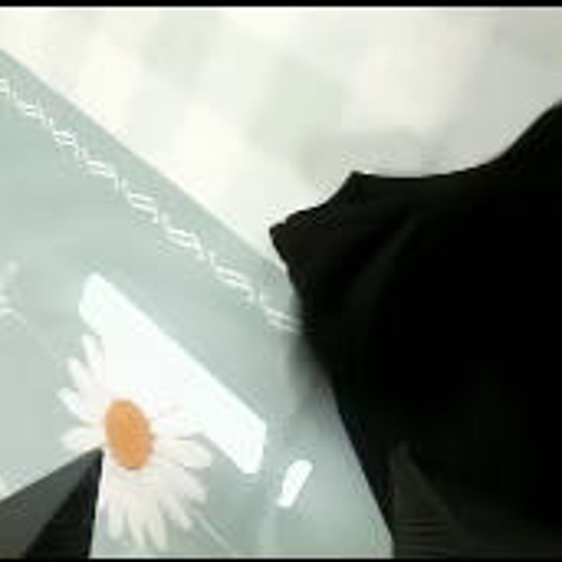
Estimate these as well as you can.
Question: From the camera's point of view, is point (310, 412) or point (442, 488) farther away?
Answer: Point (310, 412).

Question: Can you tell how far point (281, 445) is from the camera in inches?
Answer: 12.6 inches.

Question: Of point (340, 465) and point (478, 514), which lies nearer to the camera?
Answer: Point (478, 514).

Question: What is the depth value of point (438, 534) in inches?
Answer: 6.3 inches.

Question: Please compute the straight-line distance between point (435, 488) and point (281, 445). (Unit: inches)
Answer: 6.3 inches.

